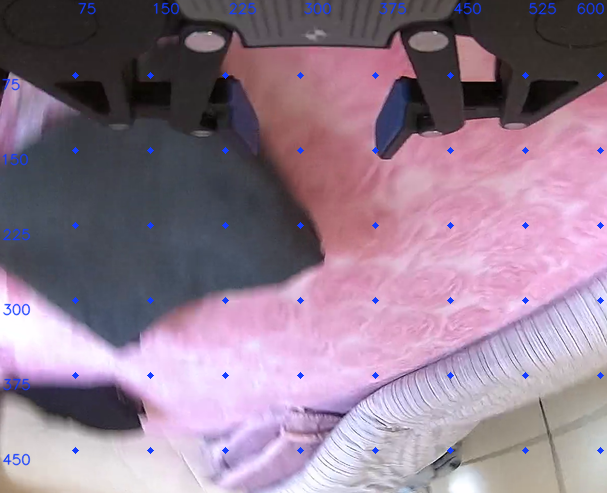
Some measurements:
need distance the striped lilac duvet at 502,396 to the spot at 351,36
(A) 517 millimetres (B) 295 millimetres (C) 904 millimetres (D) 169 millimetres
C
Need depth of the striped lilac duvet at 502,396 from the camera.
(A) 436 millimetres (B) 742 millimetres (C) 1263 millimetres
B
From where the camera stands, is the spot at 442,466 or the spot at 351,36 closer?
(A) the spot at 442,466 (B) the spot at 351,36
B
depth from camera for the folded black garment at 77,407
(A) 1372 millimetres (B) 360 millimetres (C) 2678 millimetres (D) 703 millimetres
D
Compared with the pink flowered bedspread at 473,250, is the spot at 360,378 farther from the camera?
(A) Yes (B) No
A
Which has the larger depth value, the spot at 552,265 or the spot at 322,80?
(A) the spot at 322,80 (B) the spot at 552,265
B
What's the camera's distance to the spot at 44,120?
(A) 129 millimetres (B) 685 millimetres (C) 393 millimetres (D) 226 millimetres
D
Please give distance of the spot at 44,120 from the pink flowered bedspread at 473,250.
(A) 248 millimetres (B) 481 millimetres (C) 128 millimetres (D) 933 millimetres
B
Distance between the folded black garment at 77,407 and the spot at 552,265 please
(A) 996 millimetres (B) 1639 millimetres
A
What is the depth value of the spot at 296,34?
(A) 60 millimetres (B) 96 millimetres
A
